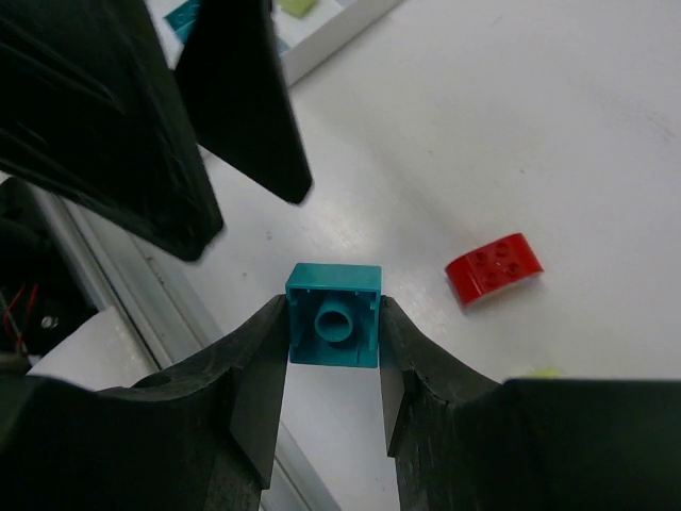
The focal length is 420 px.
Query: Which has the lower depth value, the point at (664, 196) or the point at (546, 68)?
Result: point at (664, 196)
Query: please estimate depth for the point at (99, 360)
(Unit: cm) Digits only.
Result: 36
Query: Does the point at (304, 429) sit beyond the 60 cm mark from the camera? Answer yes or no.
Result: No.
Query: For my depth test, please say which of the point at (197, 464) and the point at (341, 71) is the farther object.
Result: point at (341, 71)
Query: Compute the depth of the point at (550, 49) in camera coordinates. (Unit: cm) Digits only.
Result: 37
Query: Distance between the point at (341, 71) and the point at (99, 360) please
(Unit: cm) Digits only.
Result: 35
Query: How far are the point at (664, 196) and the point at (304, 429) from each other, in cm? Digits only.
Result: 33
Query: Please compute the straight-line distance between the point at (197, 464) and the point at (546, 68). (Unit: cm) Digits only.
Result: 42
